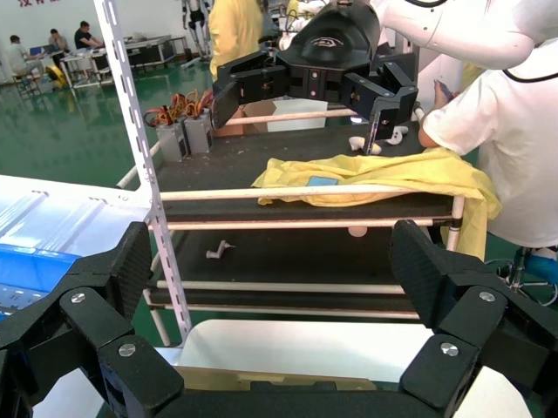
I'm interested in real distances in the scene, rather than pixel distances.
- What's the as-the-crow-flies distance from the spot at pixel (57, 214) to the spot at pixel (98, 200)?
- about 0.075 m
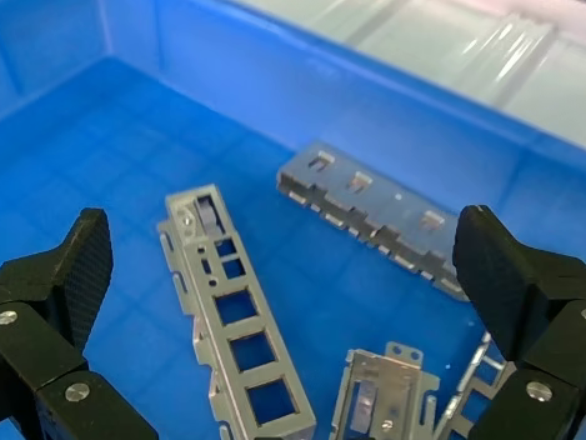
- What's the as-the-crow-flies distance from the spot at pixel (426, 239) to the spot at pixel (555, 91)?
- about 0.193 m
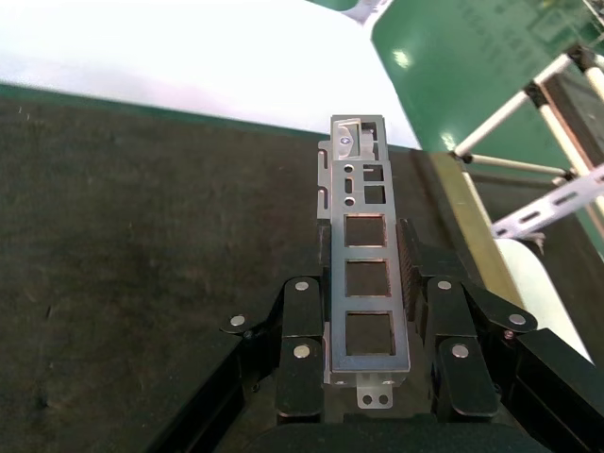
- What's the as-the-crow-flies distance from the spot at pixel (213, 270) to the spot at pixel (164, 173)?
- about 0.065 m
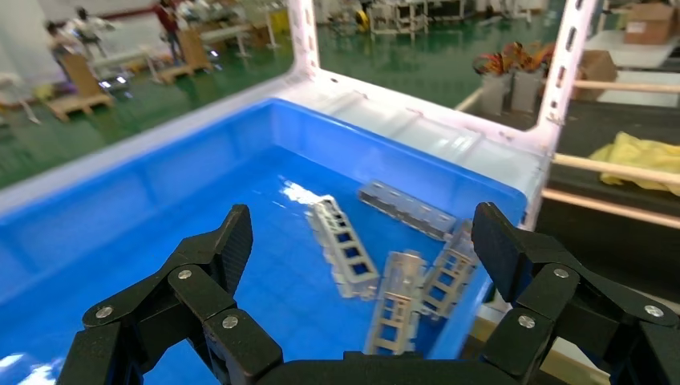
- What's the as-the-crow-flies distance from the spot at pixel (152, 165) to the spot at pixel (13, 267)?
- about 0.150 m
